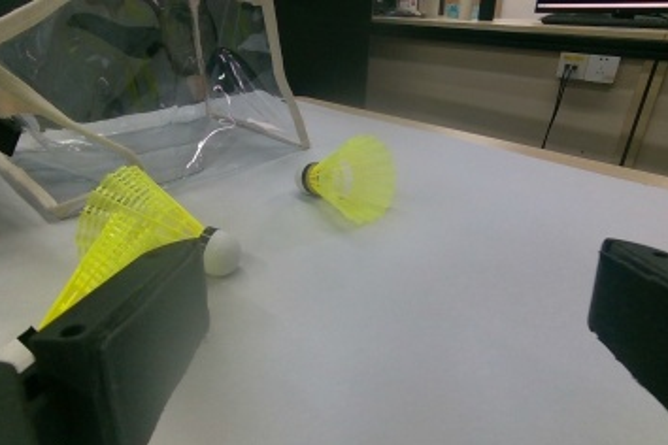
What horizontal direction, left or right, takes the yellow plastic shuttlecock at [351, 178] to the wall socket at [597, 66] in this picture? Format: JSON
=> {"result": "right"}
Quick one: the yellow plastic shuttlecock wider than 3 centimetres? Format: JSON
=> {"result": true}
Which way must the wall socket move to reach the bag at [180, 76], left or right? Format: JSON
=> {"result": "left"}
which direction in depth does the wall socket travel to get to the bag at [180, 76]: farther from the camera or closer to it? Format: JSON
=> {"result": "closer"}
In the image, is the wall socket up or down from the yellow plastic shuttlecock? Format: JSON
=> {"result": "up"}
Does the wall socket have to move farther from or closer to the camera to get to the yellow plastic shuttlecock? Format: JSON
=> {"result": "closer"}
